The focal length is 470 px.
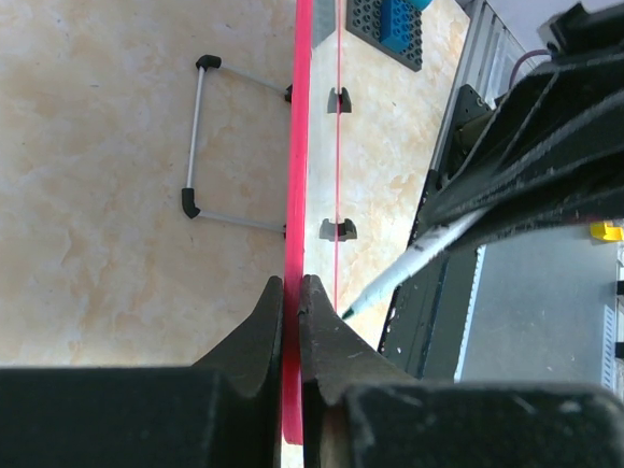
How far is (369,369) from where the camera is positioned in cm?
7.7

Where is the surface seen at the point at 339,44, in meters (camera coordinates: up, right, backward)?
(0.227, 0.032, -0.554)

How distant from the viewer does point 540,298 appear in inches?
27.92

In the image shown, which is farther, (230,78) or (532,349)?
(532,349)

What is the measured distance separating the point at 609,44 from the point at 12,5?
387 mm

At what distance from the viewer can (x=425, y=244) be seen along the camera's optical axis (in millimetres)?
204

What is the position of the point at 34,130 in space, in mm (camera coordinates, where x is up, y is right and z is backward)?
(76, -203, -330)

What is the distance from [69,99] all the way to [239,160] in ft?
0.494

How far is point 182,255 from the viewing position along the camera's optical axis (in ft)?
1.251

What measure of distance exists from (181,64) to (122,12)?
0.208 ft

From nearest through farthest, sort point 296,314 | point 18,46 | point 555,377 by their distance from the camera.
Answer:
1. point 296,314
2. point 18,46
3. point 555,377

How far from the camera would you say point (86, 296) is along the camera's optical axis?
330mm

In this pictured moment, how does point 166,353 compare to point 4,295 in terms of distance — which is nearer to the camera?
point 4,295

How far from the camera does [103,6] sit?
380mm

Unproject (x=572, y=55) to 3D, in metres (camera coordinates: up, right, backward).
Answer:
(0.073, 0.106, -0.191)

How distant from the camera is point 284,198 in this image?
1.503 ft

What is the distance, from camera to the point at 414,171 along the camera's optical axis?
59.3cm

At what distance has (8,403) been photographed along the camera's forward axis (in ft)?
0.104

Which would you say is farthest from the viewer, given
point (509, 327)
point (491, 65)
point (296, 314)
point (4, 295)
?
point (491, 65)

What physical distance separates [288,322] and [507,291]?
2.046 ft

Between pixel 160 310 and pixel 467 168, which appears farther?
pixel 160 310

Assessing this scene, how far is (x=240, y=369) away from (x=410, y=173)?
535 millimetres

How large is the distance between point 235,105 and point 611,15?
33.2 centimetres
